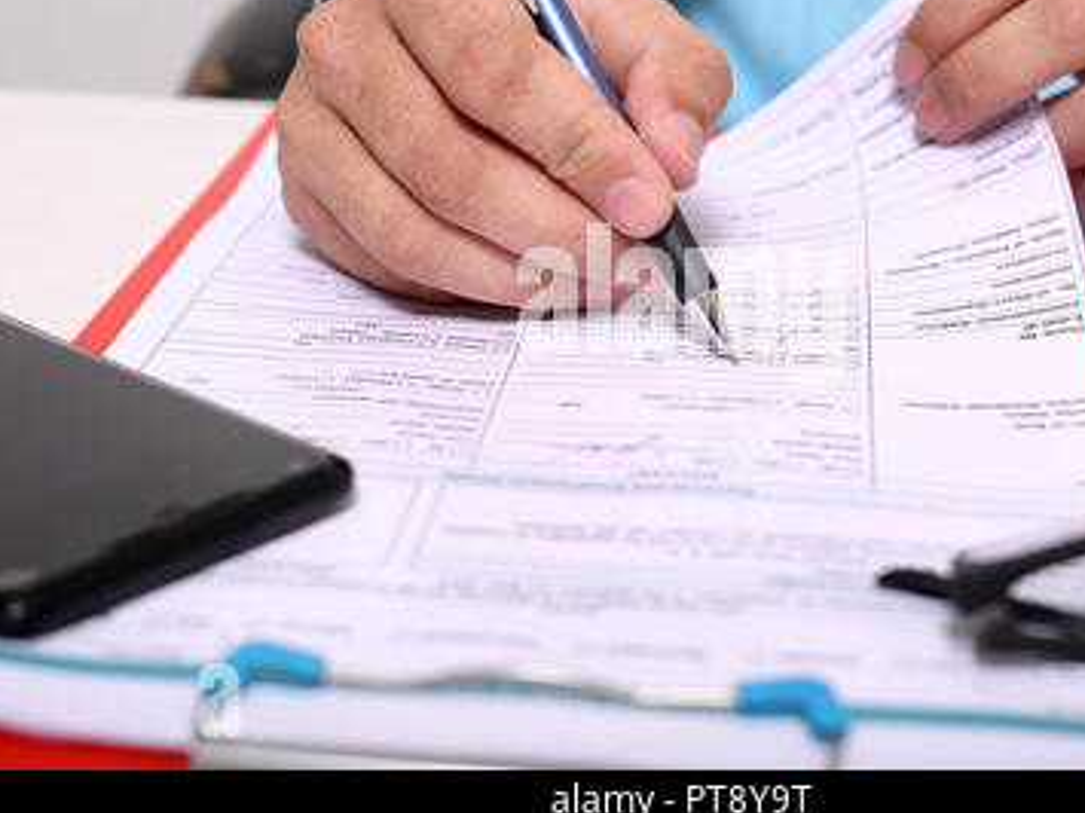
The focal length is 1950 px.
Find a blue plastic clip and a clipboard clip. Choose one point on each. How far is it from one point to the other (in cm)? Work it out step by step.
Blue plastic clip: at (799, 704), depth ~ 34.7 cm
Clipboard clip: at (508, 680), depth ~ 34.7 cm
Difference across the image ~ 5.2 cm
Depth difference = 34.7 - 34.7 = 0.0 cm
Total distance = sqrt(difference across the image**2 + depth difference**2) = sqrt(5.2**2 + 0.0**2) = 5.2 cm
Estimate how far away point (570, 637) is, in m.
0.361
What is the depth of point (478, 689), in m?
0.349
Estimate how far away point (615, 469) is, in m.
0.412
